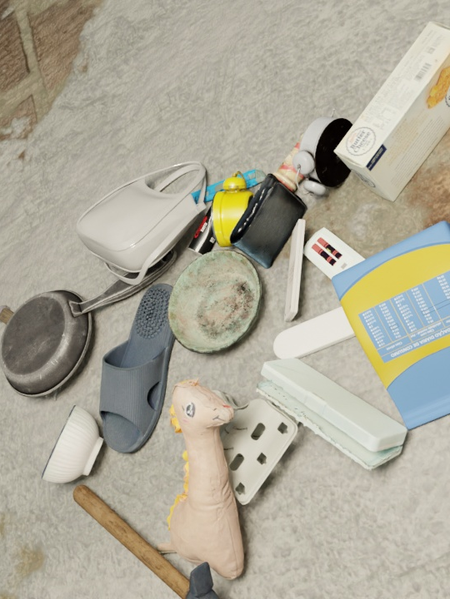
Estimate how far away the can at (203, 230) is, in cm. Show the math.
Edge pixels: (211, 211), (189, 248)
Physical span ≈ 6.7 cm
Apparent span = sqrt((211 - 189)^2 + (248 - 211)^2) = 43 px
Focal length ≈ 760 px
Depth = focal length * physical span / apparent span = 760 * 6.7 / 43 = 118.4 cm
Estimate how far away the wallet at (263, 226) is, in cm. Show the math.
Edge pixels: (288, 189), (246, 255)
Physical span ≈ 11.1 cm
Apparent span = sqrt((288 - 246)^2 + (255 - 189)^2) = 78 px
Depth = focal length * physical span / apparent span = 760 * 11.1 / 78 = 108.2 cm
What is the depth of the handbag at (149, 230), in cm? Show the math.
Edge pixels: (199, 162), (104, 263)
Physical span ≈ 21.8 cm
Apparent span = sqrt((199 - 104)^2 + (263 - 162)^2) = 139 px
Depth = focal length * physical span / apparent span = 760 * 21.8 / 139 = 119.2 cm
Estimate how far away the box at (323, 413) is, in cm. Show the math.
Edge pixels: (262, 367), (399, 454)
Physical span ≈ 20.2 cm
Apparent span = sqrt((399 - 262)^2 + (454 - 367)^2) = 162 px
Depth = focal length * physical span / apparent span = 760 * 20.2 / 162 = 94.8 cm
